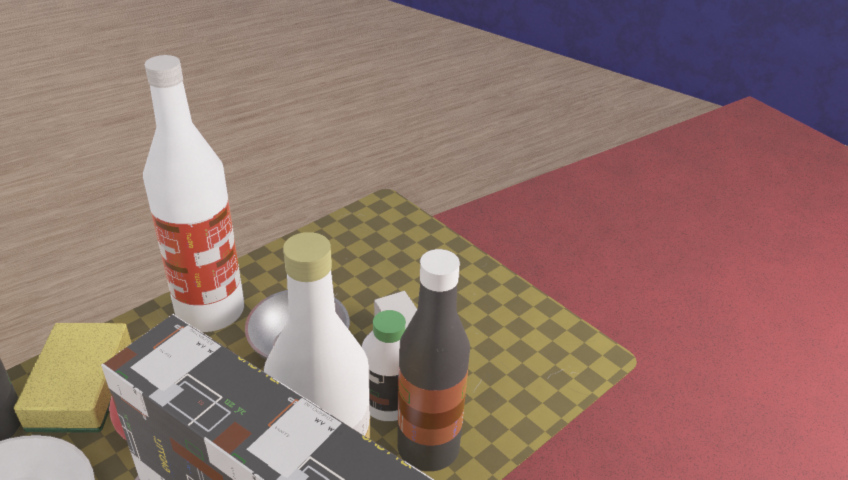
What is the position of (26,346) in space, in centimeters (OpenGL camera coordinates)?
(-93.4, -25.0, -182.1)

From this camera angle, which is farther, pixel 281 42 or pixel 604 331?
pixel 281 42

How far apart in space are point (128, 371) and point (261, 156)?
211.5cm

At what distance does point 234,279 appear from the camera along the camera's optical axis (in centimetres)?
83.4

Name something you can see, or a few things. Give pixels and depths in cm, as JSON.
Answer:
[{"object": "bottle", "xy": [384, 364], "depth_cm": 71.3}]

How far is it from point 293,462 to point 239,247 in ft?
5.912

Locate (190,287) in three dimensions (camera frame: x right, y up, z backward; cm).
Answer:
(-24.3, -4.9, -80.5)

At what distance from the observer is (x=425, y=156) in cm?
251.3

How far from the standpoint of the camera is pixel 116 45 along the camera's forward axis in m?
3.057

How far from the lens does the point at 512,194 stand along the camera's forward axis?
1069mm

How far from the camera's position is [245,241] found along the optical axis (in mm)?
2147

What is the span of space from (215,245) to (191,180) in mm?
82

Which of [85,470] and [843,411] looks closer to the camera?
[85,470]

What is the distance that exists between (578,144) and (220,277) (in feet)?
6.456

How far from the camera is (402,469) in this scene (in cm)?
38.1

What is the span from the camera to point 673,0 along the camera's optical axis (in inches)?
108.29

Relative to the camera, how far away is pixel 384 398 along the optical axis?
741mm

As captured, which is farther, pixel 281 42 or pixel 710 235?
pixel 281 42
